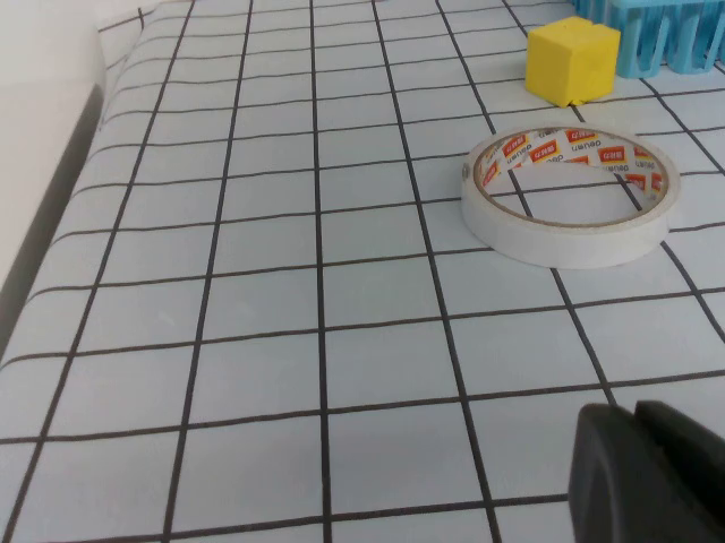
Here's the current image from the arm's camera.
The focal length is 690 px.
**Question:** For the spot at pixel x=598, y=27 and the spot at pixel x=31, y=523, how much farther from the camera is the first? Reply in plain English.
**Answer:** 0.167 m behind.

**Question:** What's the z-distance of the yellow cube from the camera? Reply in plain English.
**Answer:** I'd say 0.369 m.

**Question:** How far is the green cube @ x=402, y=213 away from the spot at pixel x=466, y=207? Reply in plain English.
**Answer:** This photo doesn't show any green cube.

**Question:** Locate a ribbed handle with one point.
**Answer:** This photo doesn't show any ribbed handle.

